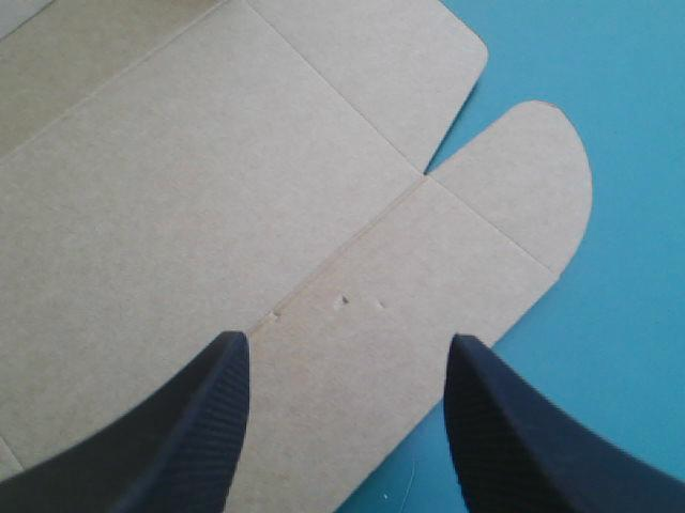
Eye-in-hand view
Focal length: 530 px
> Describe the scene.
A flattened piece of plain cardboard with fold lines and rounded flaps lies on a blue surface, filling much of the view. Two dark gripper fingers reach in from the bottom edge, and nothing is held between them.
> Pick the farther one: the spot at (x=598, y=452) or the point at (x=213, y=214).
The point at (x=213, y=214)
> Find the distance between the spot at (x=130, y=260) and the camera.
Approximately 12.1 in
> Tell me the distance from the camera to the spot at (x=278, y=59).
Approximately 14.2 in
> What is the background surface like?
It is a plain blue surface.
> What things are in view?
An unfolded piece of cardboard and two dark gripper fingers.
